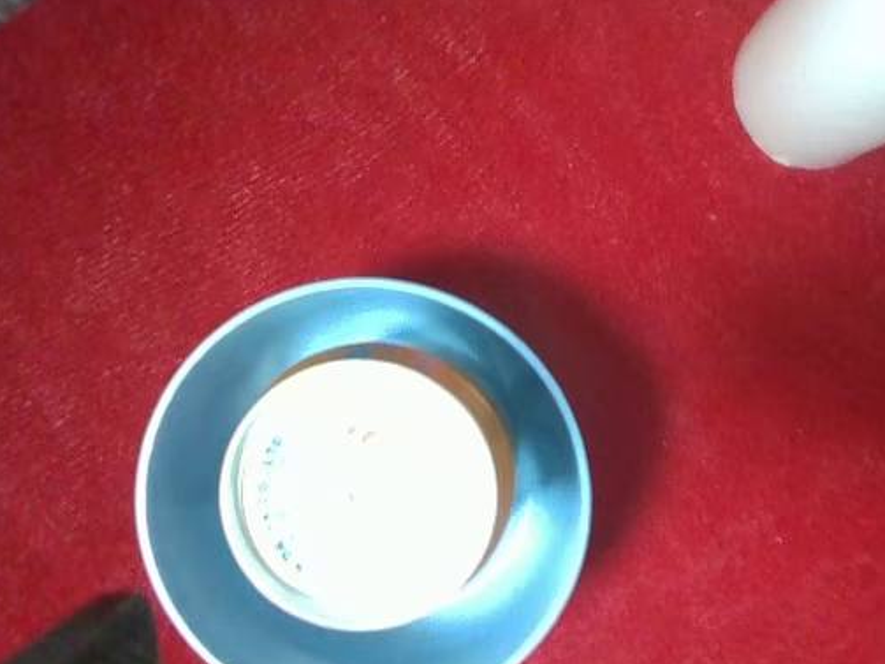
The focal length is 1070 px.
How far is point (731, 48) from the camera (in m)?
0.32
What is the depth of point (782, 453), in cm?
32.7
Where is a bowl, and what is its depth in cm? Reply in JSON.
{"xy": [541, 513], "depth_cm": 30.3}
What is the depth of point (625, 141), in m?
0.32
